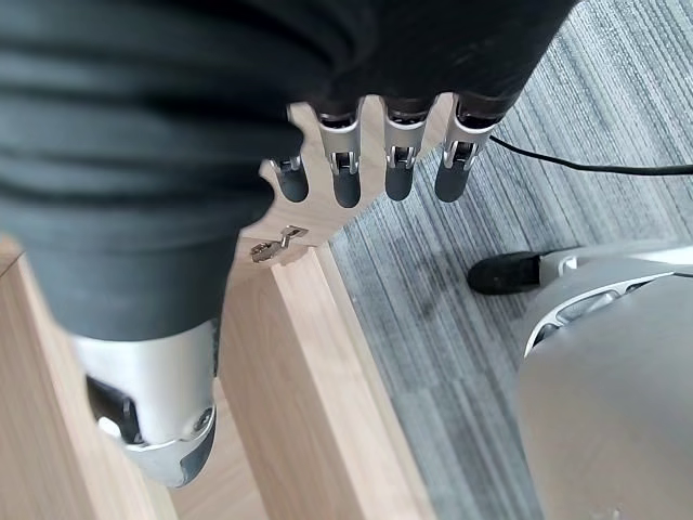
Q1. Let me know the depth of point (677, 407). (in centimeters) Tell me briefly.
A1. Its depth is about 10.1 centimetres.

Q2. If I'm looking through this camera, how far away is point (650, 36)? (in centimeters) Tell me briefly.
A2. Approximately 48.7 centimetres.

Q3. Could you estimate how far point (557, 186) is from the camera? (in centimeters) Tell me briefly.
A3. 54.6 centimetres from the camera.

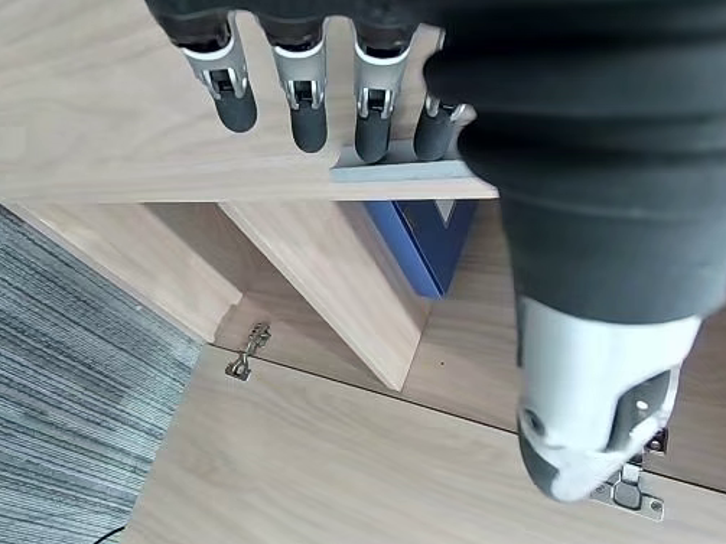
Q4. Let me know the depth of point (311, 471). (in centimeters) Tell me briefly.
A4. Its depth is about 63.0 centimetres.

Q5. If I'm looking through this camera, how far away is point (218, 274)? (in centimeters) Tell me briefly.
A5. Approximately 81.8 centimetres.

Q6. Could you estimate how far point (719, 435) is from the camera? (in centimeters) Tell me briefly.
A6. 45.5 centimetres from the camera.

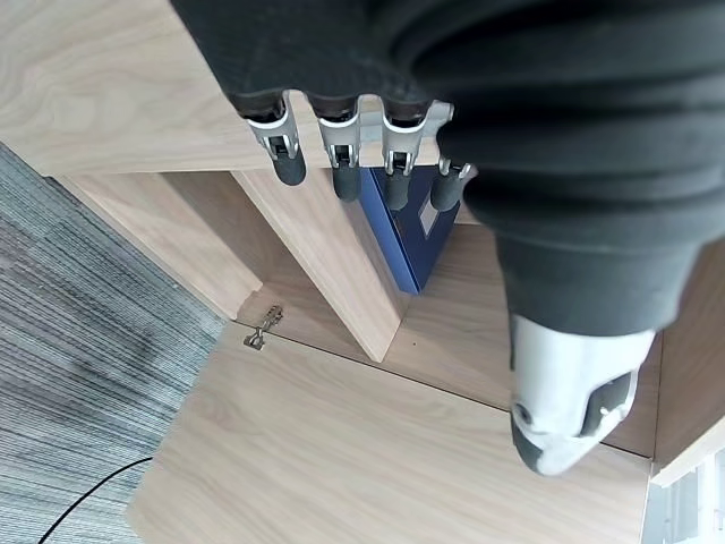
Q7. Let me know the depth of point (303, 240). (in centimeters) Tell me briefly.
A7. Its depth is about 42.0 centimetres.

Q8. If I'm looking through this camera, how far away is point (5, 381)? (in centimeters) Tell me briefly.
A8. Approximately 55.3 centimetres.

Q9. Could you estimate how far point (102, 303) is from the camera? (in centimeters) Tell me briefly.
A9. 65.0 centimetres from the camera.

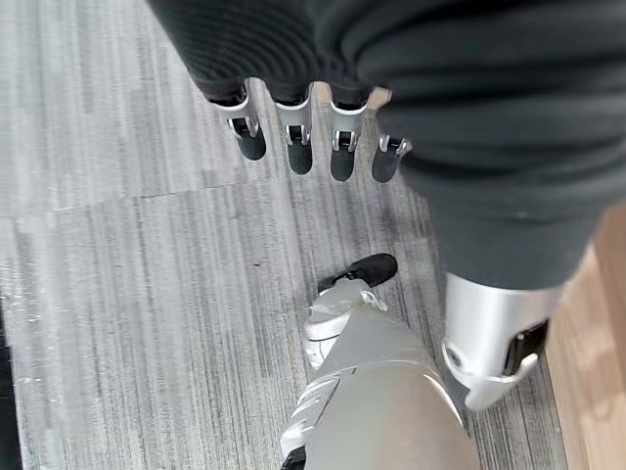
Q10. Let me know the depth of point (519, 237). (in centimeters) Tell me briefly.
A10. Its depth is about 6.3 centimetres.

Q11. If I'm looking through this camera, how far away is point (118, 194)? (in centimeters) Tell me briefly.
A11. Approximately 69.2 centimetres.

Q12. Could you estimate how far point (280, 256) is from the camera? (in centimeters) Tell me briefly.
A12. 68.4 centimetres from the camera.

